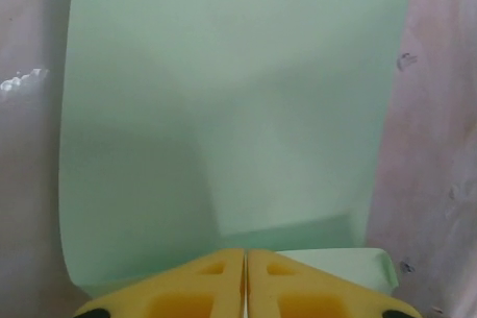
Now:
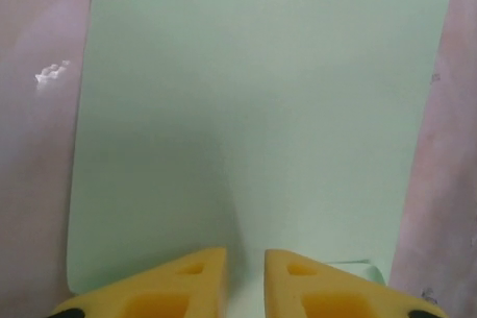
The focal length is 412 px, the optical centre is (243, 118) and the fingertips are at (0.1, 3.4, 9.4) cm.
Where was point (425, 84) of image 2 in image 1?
[390, 75]
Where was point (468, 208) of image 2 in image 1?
[441, 184]
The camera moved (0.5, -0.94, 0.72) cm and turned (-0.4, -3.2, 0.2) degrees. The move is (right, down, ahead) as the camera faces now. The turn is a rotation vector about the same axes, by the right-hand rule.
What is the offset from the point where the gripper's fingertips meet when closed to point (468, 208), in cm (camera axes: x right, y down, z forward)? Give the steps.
Match in image 1: (441, 184)
Lens distortion: small
Without the rotation = (441, 184) rotated by (0.4, 3.2, -0.2) degrees = (470, 182)
Disparity in y = 182 - 208 = -26 px
Pixels from centre = 182 - 118 = 64 px
Depth = (focal length * move down - pixels from centre * move ahead) / disparity = (412 * (-0.94) - 64 * 0.72) / (-26) = (-387.28 - 46.08) / (-26) = -433.36 / (-26) = 16.7 cm
Right of the camera = (x - centre x) * depth / focal length = (468 - 243) * 16.7 / 412 = 9.1 cm
Down from the camera = (y - centre y) * depth / focal length = (208 - 118) * 16.7 / 412 = 3.6 cm
Offset = (right, down, depth) - fingertips = (9.1, 3.6, 16.7) - (0.1, 3.4, 9.4) = (9.0, 0.2, 7.3) cm
Between the fingers? no
